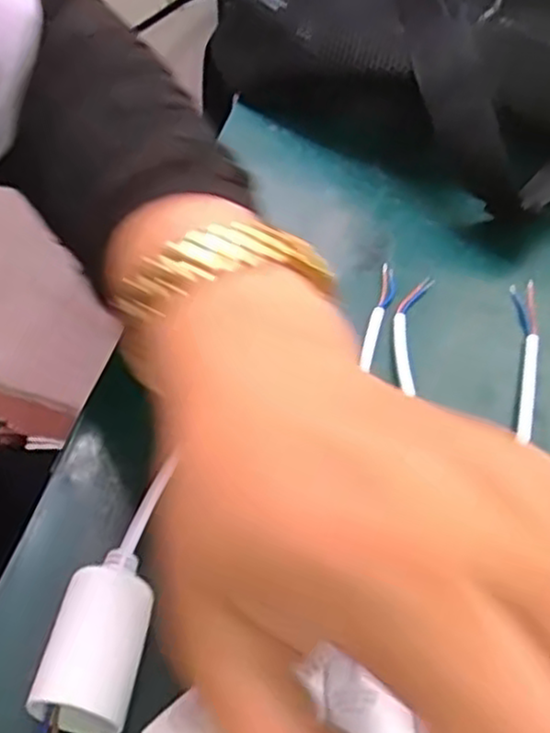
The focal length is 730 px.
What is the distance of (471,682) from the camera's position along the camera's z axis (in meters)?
0.107

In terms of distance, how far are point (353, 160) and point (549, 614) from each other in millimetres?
325

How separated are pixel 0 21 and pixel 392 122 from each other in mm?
210

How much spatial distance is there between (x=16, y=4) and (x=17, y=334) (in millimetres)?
761

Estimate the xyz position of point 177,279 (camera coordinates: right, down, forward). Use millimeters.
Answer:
(-26, -23, 190)

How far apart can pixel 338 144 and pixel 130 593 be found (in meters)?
0.277

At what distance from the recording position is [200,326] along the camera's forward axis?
181 millimetres

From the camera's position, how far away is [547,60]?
0.391 metres

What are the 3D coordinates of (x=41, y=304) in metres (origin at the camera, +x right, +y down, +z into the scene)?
(-0.297, -0.079, 0.902)

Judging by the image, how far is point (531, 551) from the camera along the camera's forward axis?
0.389 ft

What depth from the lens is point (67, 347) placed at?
957 millimetres

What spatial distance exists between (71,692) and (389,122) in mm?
310

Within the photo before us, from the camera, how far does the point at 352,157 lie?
40.4 centimetres

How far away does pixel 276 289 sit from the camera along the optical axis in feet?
0.622

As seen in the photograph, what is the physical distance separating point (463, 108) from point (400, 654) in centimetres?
31.5

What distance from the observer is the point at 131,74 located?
26.3cm

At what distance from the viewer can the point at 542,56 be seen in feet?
1.286

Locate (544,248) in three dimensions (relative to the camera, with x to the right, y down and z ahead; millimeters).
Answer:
(132, -58, 363)
